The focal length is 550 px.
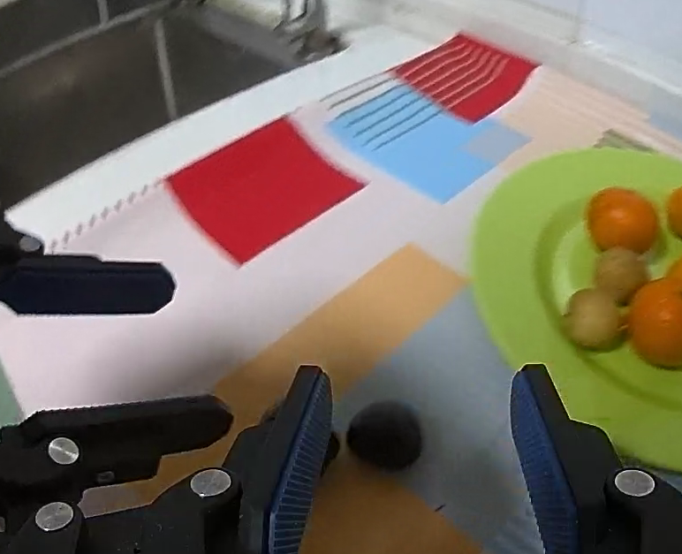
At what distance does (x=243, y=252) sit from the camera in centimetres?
28.8

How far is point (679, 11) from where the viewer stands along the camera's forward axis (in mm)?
299

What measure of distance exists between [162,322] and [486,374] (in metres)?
0.154

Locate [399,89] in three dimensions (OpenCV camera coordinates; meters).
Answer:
(0.042, -0.139, 0.385)

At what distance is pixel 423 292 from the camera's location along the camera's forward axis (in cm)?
26.4

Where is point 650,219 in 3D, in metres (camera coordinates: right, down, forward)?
(0.156, -0.027, 0.242)

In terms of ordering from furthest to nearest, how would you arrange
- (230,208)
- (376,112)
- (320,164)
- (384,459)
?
(376,112), (320,164), (230,208), (384,459)

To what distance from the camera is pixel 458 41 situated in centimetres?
43.5

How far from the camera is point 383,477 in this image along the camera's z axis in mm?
200

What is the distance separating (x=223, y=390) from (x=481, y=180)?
0.647ft

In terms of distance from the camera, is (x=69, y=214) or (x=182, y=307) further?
(x=69, y=214)

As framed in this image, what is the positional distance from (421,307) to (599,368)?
88 mm

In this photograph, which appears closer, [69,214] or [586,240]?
[586,240]

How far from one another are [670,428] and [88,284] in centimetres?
22.0

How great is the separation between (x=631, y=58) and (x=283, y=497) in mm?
408

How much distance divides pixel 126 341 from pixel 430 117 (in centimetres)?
25.5

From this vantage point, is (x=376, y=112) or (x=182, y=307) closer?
(x=182, y=307)

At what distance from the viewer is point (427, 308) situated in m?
0.257

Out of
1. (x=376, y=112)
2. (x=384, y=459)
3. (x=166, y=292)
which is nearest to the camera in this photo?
(x=166, y=292)

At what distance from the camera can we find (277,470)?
0.085 m

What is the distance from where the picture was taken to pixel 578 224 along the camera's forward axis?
28.0 centimetres

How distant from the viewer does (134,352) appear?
0.245 m

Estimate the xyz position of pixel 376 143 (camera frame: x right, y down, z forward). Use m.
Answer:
(0.023, -0.088, 0.354)
